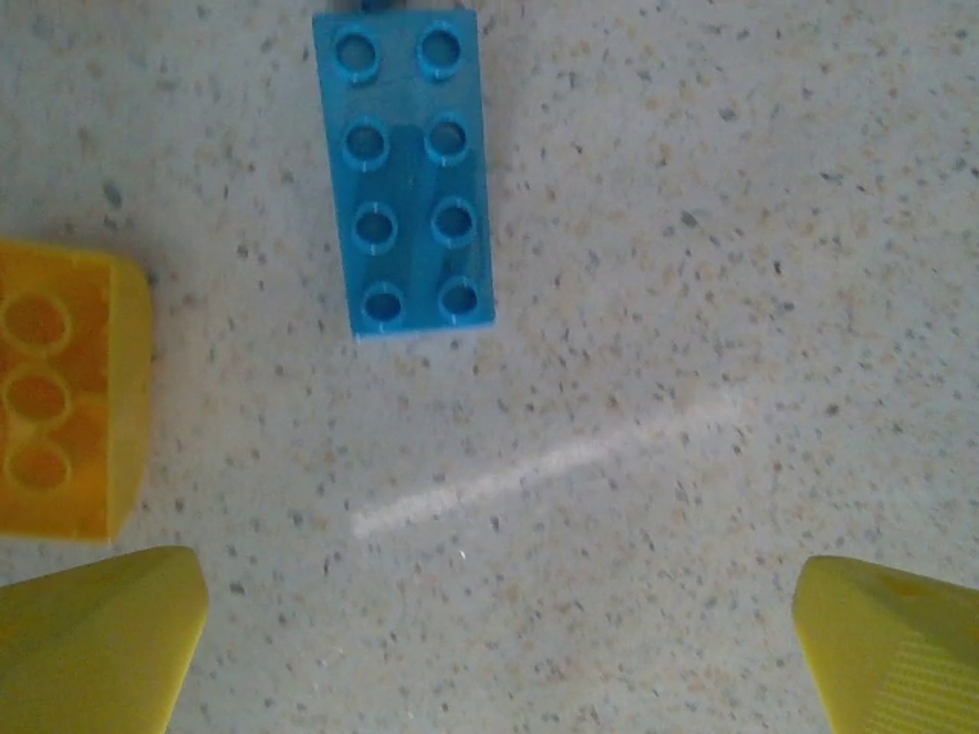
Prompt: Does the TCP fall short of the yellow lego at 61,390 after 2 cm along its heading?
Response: yes

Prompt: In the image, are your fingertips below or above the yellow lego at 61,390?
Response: below

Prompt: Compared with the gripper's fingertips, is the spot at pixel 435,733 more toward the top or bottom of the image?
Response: bottom

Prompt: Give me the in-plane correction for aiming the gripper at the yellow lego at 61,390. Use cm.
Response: left: 9.0 cm; up: 1.3 cm

